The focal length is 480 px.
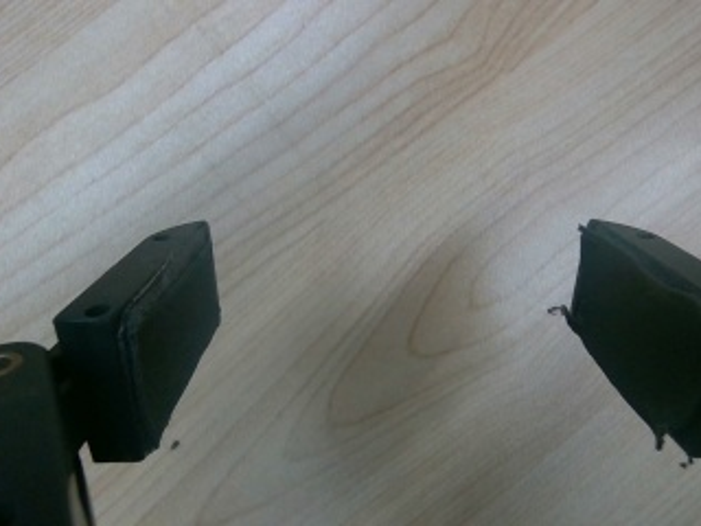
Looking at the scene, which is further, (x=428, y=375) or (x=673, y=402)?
(x=428, y=375)

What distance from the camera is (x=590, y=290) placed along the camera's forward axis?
0.097m

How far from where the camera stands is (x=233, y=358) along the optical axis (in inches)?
5.30

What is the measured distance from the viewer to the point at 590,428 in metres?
0.134

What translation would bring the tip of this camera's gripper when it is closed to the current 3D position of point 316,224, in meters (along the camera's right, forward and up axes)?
(-0.017, 0.028, 0.006)

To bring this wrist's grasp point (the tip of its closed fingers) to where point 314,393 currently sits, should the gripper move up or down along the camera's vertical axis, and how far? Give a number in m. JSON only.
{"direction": "down", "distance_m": 0.041}

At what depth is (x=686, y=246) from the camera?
0.136 m

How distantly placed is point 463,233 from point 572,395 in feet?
0.185

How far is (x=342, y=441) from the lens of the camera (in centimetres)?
13.4

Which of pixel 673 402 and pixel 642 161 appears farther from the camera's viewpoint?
pixel 642 161

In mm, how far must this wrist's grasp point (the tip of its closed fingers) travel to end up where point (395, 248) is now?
29

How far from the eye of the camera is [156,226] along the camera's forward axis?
5.35 inches

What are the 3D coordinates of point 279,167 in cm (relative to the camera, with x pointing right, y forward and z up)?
(-2.0, 13.7, 2.7)

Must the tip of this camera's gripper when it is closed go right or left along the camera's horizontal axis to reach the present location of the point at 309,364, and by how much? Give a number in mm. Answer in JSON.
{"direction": "left", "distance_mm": 19}

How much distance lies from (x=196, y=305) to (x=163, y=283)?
0.53 inches

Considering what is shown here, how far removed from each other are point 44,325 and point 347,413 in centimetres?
8.8

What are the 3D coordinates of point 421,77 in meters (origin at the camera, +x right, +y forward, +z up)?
(0.021, 0.138, 0.054)

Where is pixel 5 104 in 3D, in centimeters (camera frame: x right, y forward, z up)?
(-9.8, 13.7, 4.5)

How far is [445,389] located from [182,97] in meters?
0.112

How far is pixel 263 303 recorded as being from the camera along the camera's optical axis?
0.443 feet

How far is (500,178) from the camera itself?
5.38 inches

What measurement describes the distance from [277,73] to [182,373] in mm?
90

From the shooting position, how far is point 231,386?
13.4 cm

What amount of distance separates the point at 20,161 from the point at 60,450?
11.3cm
